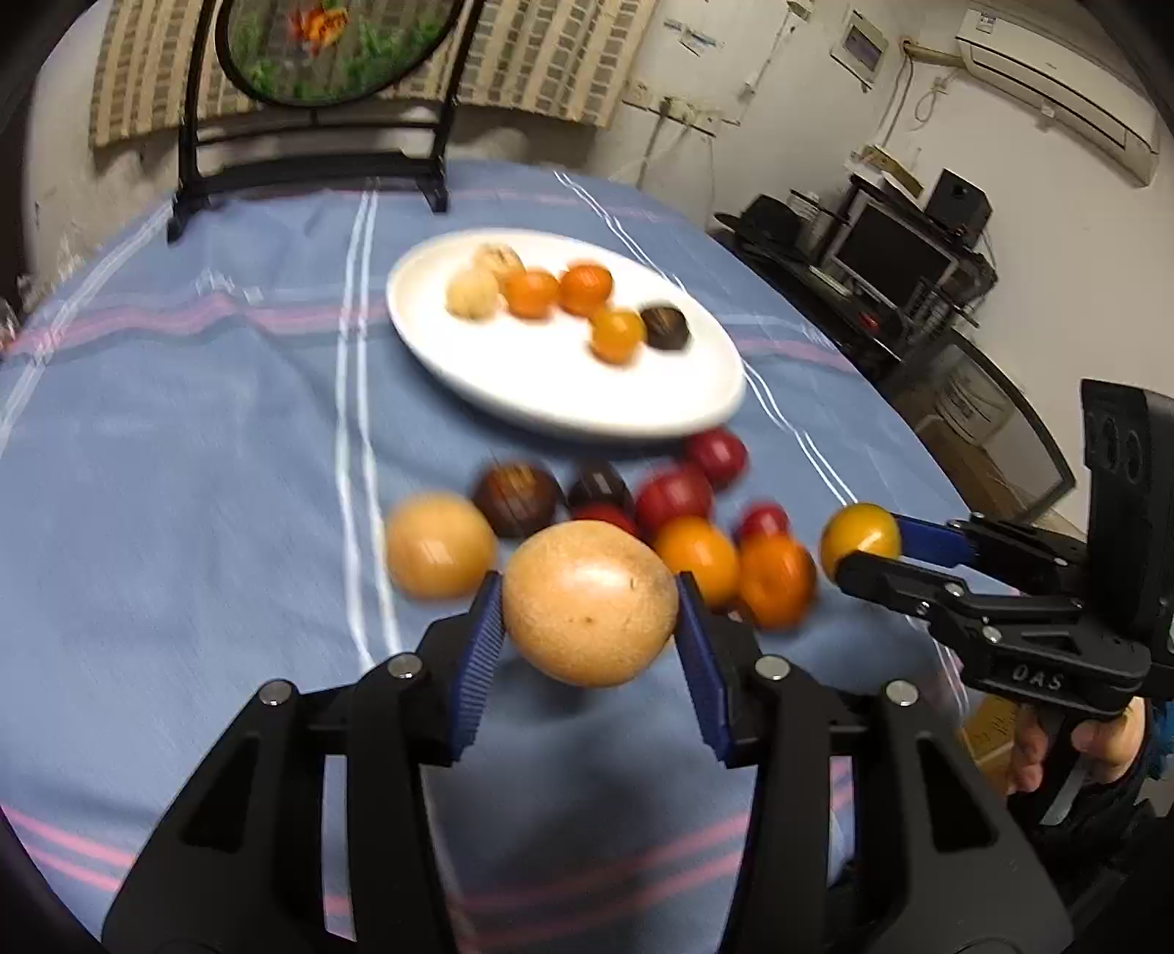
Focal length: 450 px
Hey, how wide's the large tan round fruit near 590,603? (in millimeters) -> 44 millimeters
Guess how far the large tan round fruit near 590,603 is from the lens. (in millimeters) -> 99 millimeters
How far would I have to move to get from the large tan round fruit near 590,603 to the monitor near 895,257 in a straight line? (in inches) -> 64.5 inches
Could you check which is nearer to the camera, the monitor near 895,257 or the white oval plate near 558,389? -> the white oval plate
